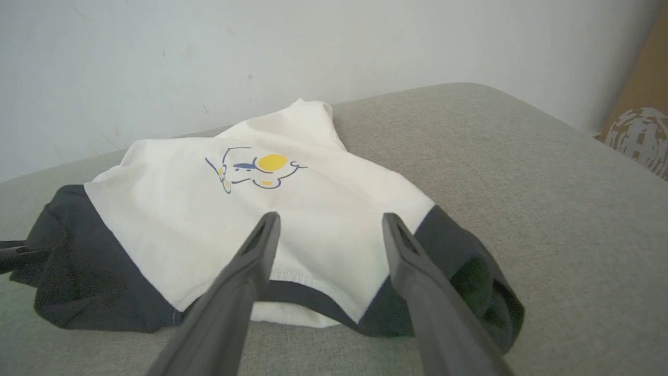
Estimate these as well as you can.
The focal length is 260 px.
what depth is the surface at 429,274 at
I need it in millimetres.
About 74 millimetres.
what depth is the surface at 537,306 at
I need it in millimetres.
About 149 millimetres.
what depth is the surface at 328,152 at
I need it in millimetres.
About 227 millimetres.
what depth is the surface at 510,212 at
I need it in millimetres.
About 198 millimetres.
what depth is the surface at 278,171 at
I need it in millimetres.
About 193 millimetres.
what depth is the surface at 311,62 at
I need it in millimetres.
About 541 millimetres.
